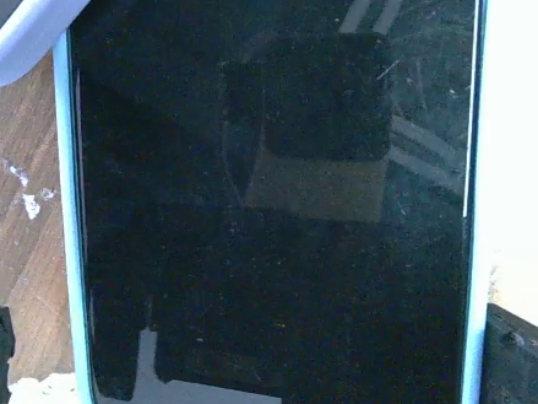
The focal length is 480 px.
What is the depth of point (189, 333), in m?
0.10
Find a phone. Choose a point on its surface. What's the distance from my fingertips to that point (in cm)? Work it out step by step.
Where the fingertips would meet: at (233, 339), depth ≈ 9.5 cm
Phone: at (269, 79), depth ≈ 8.6 cm
Forward = object depth - fingertip depth = 8.6 - 9.5 = -0.9 cm
Right of the fingertips ≈ 0.6 cm
Down from the fingertips ≈ -5.0 cm
Straight-line distance = √(forward² + right² + down²) = √((-0.9)² + 0.6² + (-5.0)²) = 5.1 cm
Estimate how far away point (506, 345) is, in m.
0.08
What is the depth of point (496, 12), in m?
0.08
